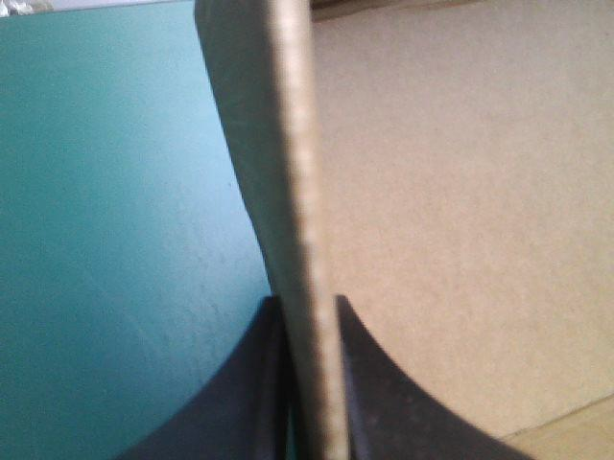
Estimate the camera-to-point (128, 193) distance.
31.6 centimeters
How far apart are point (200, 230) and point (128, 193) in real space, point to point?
5.4 centimeters
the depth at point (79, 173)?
31.8 centimeters
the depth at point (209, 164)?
33.4 centimeters
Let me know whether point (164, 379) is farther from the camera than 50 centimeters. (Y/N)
N
